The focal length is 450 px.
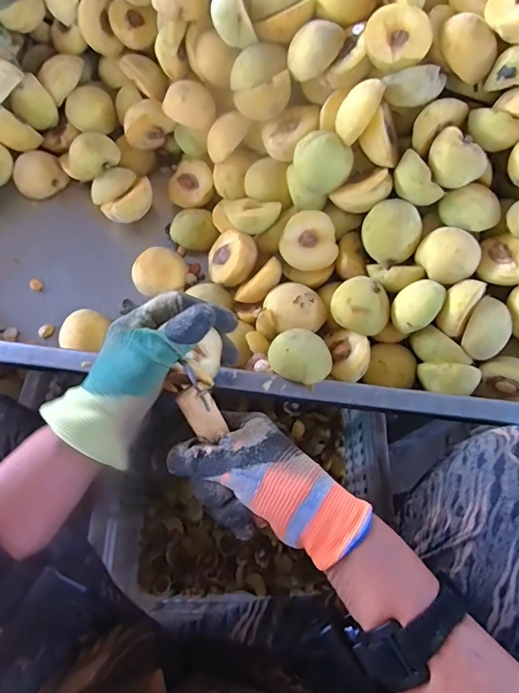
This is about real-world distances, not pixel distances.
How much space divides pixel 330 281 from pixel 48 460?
1.064 ft

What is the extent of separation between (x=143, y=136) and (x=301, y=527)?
0.469 metres

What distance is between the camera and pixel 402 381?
452 millimetres

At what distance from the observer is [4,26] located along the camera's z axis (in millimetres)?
514

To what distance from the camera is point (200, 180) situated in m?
0.535

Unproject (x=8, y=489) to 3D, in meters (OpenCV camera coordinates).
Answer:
(-0.168, 0.096, 0.302)

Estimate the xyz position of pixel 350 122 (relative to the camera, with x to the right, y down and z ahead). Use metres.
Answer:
(0.088, -0.216, 0.436)

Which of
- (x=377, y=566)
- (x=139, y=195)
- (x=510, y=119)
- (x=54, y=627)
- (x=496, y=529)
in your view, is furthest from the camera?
(x=139, y=195)

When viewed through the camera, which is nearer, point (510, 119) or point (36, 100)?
point (510, 119)

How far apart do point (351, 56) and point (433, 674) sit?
1.680 feet

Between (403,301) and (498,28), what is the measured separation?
0.255m

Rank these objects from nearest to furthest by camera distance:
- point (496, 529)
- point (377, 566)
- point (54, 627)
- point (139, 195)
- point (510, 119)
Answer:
1. point (377, 566)
2. point (496, 529)
3. point (54, 627)
4. point (510, 119)
5. point (139, 195)

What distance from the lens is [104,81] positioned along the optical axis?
0.583 meters

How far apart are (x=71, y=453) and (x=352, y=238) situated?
1.177 ft

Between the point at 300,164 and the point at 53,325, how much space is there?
1.036 ft

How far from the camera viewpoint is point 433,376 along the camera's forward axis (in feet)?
1.428

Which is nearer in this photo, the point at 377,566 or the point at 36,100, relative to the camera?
the point at 377,566

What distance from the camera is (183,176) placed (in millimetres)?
540

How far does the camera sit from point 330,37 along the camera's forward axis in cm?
44.7

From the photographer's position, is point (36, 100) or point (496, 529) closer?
point (496, 529)

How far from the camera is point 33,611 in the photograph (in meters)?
0.285

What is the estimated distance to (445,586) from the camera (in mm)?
295

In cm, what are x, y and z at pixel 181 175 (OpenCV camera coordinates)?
(-9.4, -20.5, 54.2)
